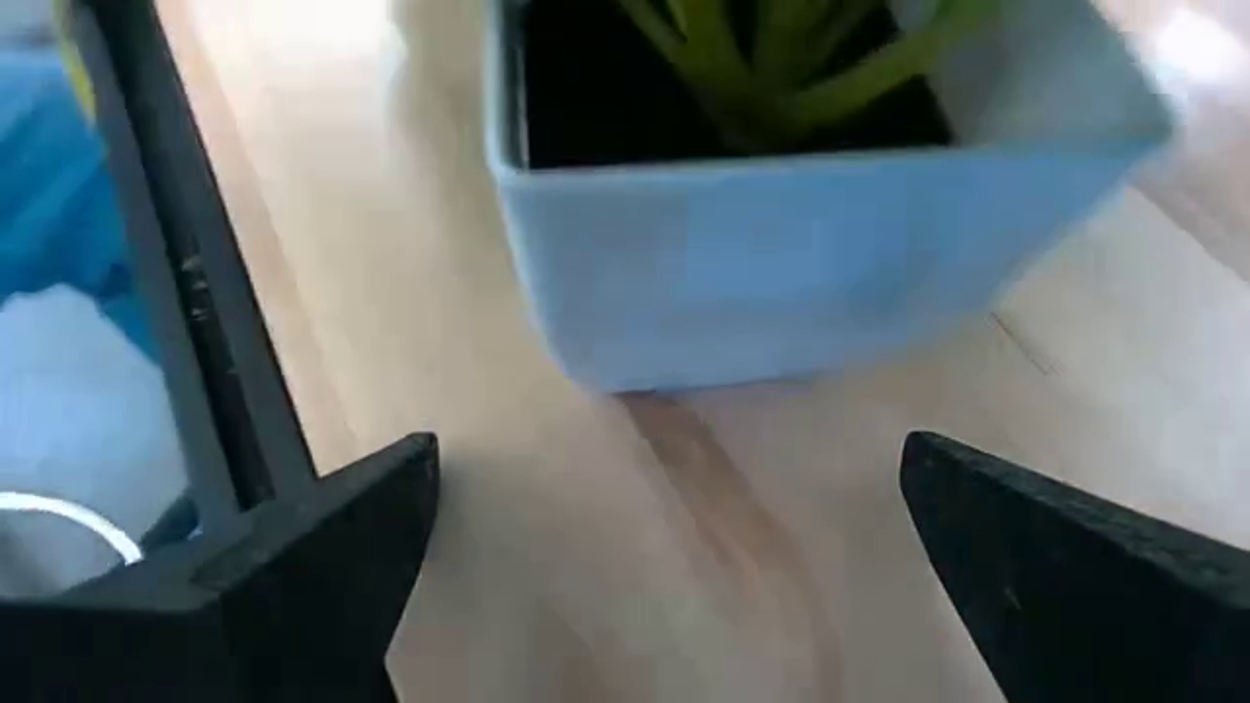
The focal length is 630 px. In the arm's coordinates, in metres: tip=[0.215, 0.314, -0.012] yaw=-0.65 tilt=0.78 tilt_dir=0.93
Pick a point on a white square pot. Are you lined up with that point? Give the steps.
White square pot: at (735, 270)
Going straight down, the gripper lands at: (682, 465)
Offset right in the picture ≈ 0.004 m
Offset up in the picture ≈ 0.016 m
Picture right, in the arm's axes = (cos(yaw), sin(yaw)) = (cos(-0.65), sin(-0.65)) = (0.796, -0.605)
Picture up, in the arm's axes = (-sin(yaw), cos(yaw)) = (0.605, 0.796)
Move = offset right × picture right + offset up × picture up = 0.004 × (0.796, -0.605) + 0.016 × (0.605, 0.796) = (0.013, 0.010) m
New position = tip + move = (0.215, 0.314) + (0.013, 0.010) = (0.228, 0.324) m
Length of the move = √(0.013² + 0.010²) = 0.016 m
Lined up (within 0.02 m)? 0.016 < 0.02, so yes
